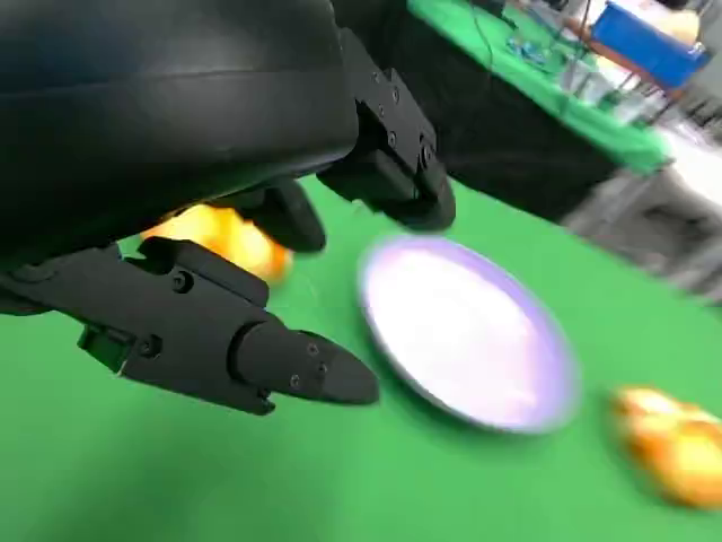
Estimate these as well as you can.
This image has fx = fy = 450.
Is it the surface at column 317, row 408 or the surface at column 618, row 50 that's closer to the camera?
=> surface at column 317, row 408
Next: depth of the surface at column 589, row 256 minus depth of the surface at column 630, row 351. Report lengths in m.
=> 0.126
What is the depth value of the surface at column 70, row 343? Report lengths in m.
=> 0.238
If I'm looking through this camera, how far away is the surface at column 420, row 407? Report lengths in m.
=> 0.307
